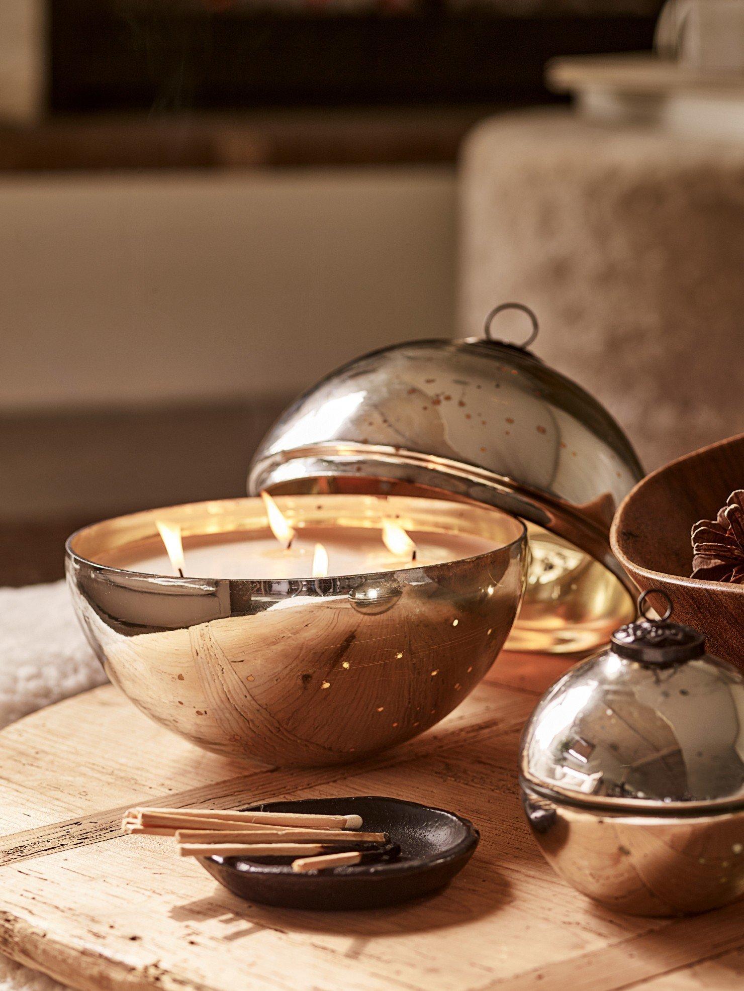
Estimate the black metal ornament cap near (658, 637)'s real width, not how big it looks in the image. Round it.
Around 3 cm across.
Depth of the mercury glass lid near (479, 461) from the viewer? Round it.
Maybe 93 cm.
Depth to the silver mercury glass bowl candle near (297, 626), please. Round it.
81 cm, roughly.
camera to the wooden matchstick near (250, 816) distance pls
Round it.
Around 77 cm.
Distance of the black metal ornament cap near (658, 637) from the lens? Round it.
About 72 cm from the camera.
